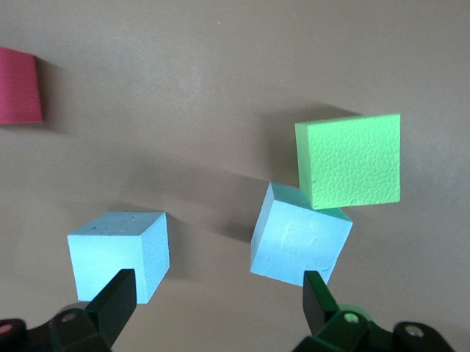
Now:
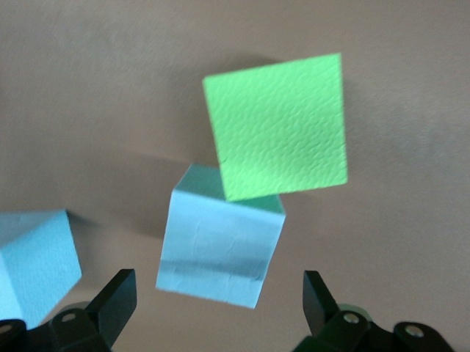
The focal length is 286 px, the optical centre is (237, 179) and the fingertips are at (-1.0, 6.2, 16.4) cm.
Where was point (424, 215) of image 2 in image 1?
[450, 233]
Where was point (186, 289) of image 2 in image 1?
[272, 274]
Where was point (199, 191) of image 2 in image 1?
[290, 201]
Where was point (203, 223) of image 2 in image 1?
[292, 224]
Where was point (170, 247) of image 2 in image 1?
[265, 241]
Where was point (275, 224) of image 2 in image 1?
[345, 229]
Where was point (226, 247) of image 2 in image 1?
[307, 243]
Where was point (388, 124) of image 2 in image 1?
[424, 160]
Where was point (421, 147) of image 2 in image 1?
[449, 179]
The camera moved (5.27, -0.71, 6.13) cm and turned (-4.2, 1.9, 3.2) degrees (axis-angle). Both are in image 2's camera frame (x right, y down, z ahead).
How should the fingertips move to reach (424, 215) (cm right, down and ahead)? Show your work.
In image 1: (450, 233)
Lens distortion: small
Without the rotation = (450, 233) rotated by (4.2, -1.9, -3.2) degrees = (436, 199)
Disparity in y = 199 - 215 = -16 px
Pixels from centre = 199 - 179 = 20 px
Depth = (focal length · move down - pixels from centre · move ahead) / disparity = (286 · (-0.71) - 20 · 6.13) / (-16) = (-203.06 - 122.6) / (-16) = -325.66 / (-16) = 20.4 cm
Right of the camera ≈ 13.5 cm
Down from the camera ≈ 2.7 cm
From the fingertips = (right, down, depth) - fingertips = (13.5, 2.7, 20.4) - (-1.0, 6.2, 16.4) = (14.5, -3.5, 4.0) cm
Is that point where the fingertips would close? no
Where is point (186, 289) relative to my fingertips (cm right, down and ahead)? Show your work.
In image 1: (272, 274)
Lens distortion: small
Without the rotation = (272, 274) rotated by (4.2, -1.9, -3.2) degrees = (266, 249)
Disparity in x = 266 - 186 = 80 px
Pixels from centre = 266 - 237 = 29 px
Depth = (focal length · move right - pixels from centre · move ahead) / disparity = (286 · 5.27 - 29 · 6.13) / 80 = (1507.22 - 177.77) / 80 = 1329.45 / 80 = 16.6 cm
Right of the camera = (x - centre x) · depth / focal length = (186 - 237) · 16.6 / 286 = -3.0 cm
Down from the camera = (y - centre y) · depth / focal length = (289 - 179) · 16.6 / 286 = 6.4 cm
From the fingertips = (right, down, depth) - fingertips = (-3.0, 6.4, 16.6) - (-1.0, 6.2, 16.4) = (-2.0, 0.2, 0.2) cm
Is that point where the fingertips would close? yes
